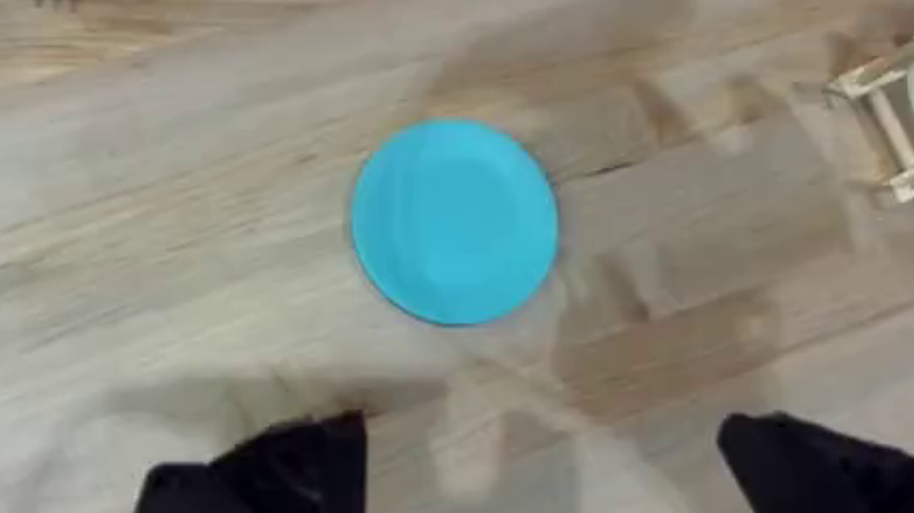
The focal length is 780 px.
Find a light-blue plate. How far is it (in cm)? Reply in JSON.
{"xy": [451, 218], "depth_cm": 43.3}
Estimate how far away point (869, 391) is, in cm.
45.9
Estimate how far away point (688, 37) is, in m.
0.470
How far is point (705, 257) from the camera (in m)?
0.455
